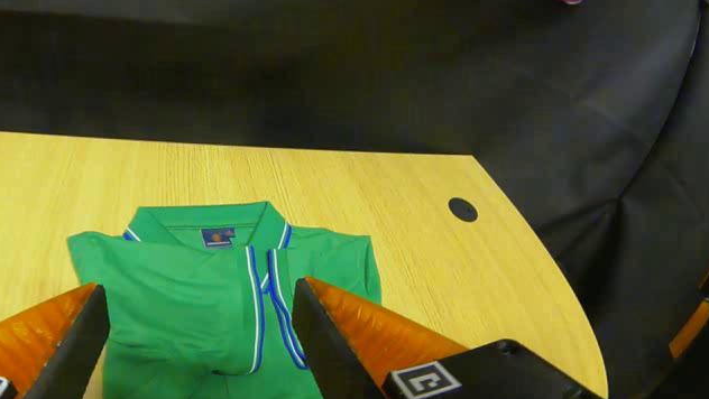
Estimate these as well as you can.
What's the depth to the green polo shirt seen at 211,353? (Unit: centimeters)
24.0 cm

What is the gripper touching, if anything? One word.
Shirt

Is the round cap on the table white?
No, the round cap on the table is black.

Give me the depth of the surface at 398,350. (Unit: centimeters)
10.7 cm

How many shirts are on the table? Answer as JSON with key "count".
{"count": 1}

